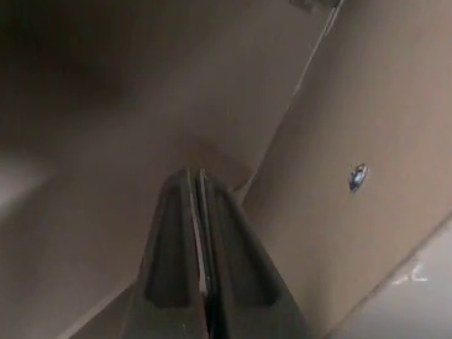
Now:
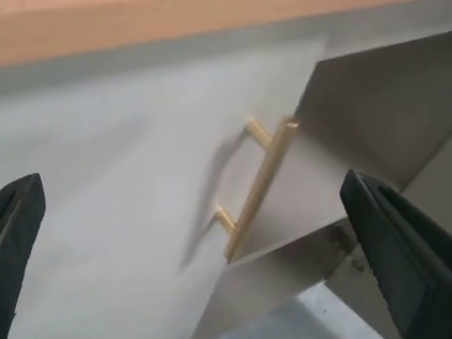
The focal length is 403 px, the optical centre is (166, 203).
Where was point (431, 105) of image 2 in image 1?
[243, 56]
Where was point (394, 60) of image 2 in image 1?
[190, 6]
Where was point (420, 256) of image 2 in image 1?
on the gripper
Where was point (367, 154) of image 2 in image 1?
[186, 131]
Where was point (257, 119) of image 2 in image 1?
out of view
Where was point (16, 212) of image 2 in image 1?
on the gripper
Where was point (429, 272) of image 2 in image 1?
on the gripper
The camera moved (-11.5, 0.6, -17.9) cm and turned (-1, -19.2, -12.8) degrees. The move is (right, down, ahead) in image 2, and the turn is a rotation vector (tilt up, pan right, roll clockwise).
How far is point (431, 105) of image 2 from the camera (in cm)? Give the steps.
Match in image 1: (243, 56)
Lens distortion: small
With the camera's turn undone = (243, 56) rotated by (1, 19.2, 12.8) degrees = (438, 66)
Shift in y = 66 - 105 = -39 px
Pixels from centre = 66 - 203 = -137 px
Depth = (focal length * move down - pixels from centre * move ahead) / shift = (403 * 0.6 - (-137) * (-17.9)) / (-39) = (241.8 - 2452.3) / (-39) = -2210.5 / (-39) = 56.7 cm
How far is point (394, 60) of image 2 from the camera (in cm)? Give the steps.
Match in image 1: (190, 6)
Lens distortion: small
With the camera's turn undone = (190, 6) rotated by (1, 19.2, 12.8) degrees = (385, 4)
Shift in y = 4 - 60 = -56 px
Pixels from centre = 4 - 203 = -199 px
Depth = (focal length * move down - pixels from centre * move ahead) / shift = (403 * 0.6 - (-199) * (-17.9)) / (-56) = (241.8 - 3562.1) / (-56) = -3320.3 / (-56) = 59.3 cm
